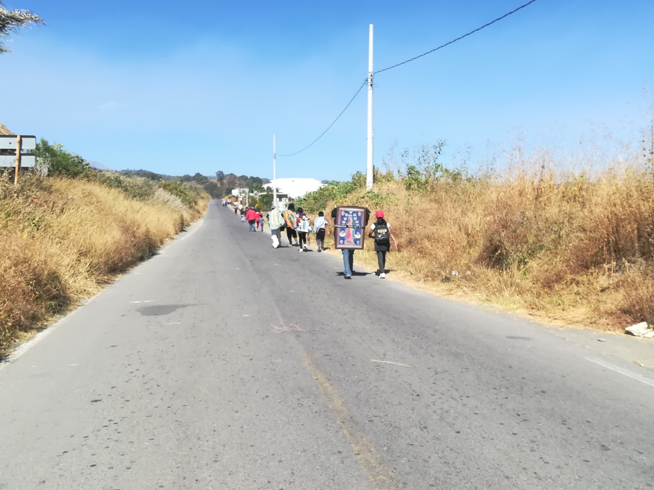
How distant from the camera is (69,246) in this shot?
13448 mm

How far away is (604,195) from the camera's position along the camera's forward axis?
431 inches

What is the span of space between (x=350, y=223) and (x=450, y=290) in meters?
3.81

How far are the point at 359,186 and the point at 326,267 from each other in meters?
14.8

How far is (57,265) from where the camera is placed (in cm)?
1156

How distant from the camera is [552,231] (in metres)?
12.4

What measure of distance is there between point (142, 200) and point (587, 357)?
38335 millimetres

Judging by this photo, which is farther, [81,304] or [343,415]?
[81,304]

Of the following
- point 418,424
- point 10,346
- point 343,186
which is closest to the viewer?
point 418,424

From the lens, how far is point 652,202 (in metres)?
9.75

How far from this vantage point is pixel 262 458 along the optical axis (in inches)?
162

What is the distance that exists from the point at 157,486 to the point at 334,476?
3.52 ft

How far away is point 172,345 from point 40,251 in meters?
4.76

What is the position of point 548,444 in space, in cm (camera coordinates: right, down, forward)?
(156, 141, 432)

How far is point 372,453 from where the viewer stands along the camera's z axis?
13.7ft

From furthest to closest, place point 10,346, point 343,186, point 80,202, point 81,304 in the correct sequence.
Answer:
point 343,186 > point 80,202 > point 81,304 > point 10,346

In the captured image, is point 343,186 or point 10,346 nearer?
point 10,346

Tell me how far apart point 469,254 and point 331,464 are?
10.9m

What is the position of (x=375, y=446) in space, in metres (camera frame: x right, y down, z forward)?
(0.34, 1.41, 4.31)

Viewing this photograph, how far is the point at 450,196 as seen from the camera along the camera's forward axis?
767 inches

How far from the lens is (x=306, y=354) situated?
6981 millimetres

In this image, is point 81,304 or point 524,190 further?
point 524,190

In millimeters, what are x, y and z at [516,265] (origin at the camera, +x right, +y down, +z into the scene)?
(3822, 403, 12341)
